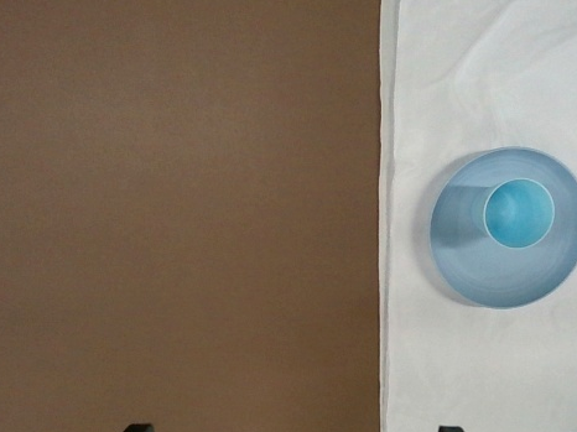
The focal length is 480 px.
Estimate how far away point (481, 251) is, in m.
0.61
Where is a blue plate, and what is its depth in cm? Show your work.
Pixel: (469, 253)
Endpoints: (449, 286), (566, 169)
Apparent span = sqrt((566 - 449)^2 + (286 - 169)^2) = 165 px
Actual span ≈ 20.3 cm
Depth = focal length * actual span / apparent span = 480 * 20.3 / 165 = 59.1 cm
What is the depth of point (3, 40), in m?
0.55
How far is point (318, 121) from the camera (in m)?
0.58
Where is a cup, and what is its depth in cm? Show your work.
Pixel: (516, 212)
Endpoints: (472, 213), (554, 213)
Apparent span = 554 - 472 = 82 px
Actual span ≈ 9.3 cm
Depth = focal length * actual span / apparent span = 480 * 9.3 / 82 = 54.4 cm
